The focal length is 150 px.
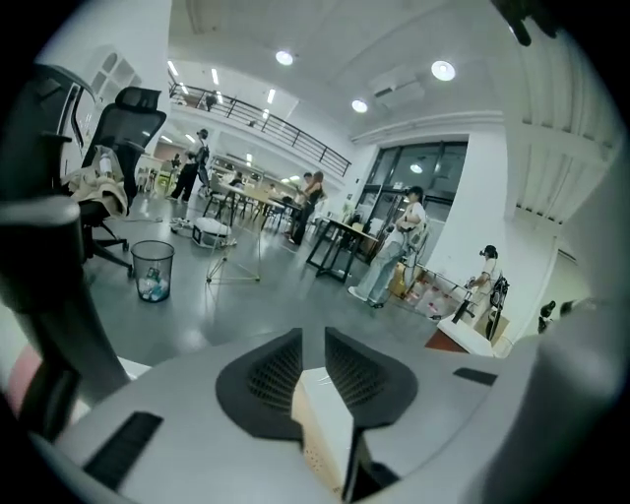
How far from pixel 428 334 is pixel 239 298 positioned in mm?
2294

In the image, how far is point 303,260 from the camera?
2.499 metres

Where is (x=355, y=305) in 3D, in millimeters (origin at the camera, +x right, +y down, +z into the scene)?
(492, 635, 1666)

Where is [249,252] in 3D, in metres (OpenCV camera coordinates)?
(-0.857, 0.006, 1.881)

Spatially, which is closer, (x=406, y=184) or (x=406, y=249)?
(x=406, y=249)

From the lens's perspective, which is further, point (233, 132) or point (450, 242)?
point (233, 132)

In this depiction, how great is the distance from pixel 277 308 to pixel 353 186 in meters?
6.331

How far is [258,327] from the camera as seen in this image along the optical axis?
2.766 ft

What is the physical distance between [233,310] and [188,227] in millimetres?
1629

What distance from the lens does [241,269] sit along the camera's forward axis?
1.410 metres

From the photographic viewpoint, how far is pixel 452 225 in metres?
2.671

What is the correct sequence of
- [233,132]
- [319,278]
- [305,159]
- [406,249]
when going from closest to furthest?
[406,249] < [319,278] < [233,132] < [305,159]

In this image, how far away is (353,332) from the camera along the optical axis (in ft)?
3.805

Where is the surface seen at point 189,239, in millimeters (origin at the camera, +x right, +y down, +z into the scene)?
(-1451, -145, 1434)

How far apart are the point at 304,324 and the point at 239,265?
91.0 cm

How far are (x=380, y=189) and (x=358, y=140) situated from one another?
3.220m

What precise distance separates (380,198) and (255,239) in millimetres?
4731

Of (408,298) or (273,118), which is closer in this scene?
(408,298)

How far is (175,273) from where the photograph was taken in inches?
35.05

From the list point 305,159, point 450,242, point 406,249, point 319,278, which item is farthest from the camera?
point 305,159

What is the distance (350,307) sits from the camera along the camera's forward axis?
62.13 inches

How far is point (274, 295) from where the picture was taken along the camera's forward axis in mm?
1231

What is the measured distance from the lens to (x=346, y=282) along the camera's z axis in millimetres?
2353
